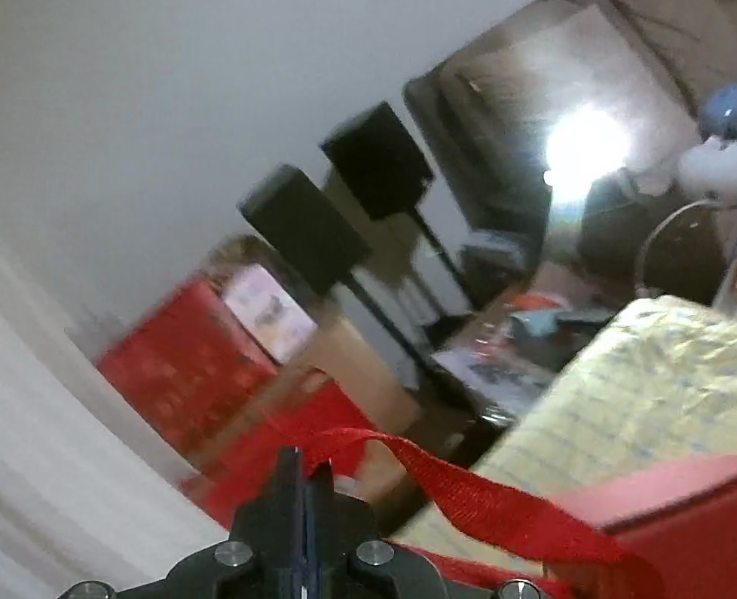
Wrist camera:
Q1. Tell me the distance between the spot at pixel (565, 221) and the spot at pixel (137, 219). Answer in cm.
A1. 92.5 cm.

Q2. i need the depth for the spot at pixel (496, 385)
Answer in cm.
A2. 76.9 cm.

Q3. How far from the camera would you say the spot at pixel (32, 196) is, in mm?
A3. 882 mm.

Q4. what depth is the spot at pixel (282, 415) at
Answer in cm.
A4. 70.4 cm.

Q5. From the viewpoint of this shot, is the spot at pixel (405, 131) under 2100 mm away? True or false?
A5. True.

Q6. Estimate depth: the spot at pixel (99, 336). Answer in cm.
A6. 94.2 cm.

